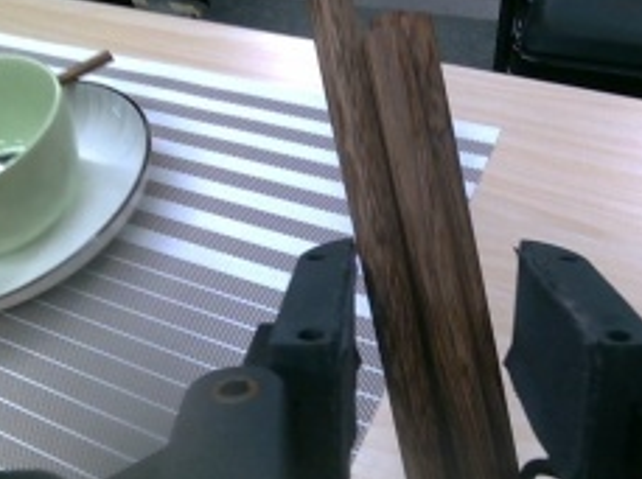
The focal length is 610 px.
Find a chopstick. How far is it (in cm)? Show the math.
Pixel: (402, 183)
Opposite edges: (370, 300), (480, 278)
Span in pixels = sqrt((480 - 370)^2 + (300 - 278)^2) = 112 px
Actual span ≈ 1.8 cm
Distance from the camera = focal length * actual span / span in pixels = 610 * 1.8 / 112 = 9.8 cm
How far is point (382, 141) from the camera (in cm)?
9.5
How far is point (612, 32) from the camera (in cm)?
78.7
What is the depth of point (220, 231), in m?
0.342
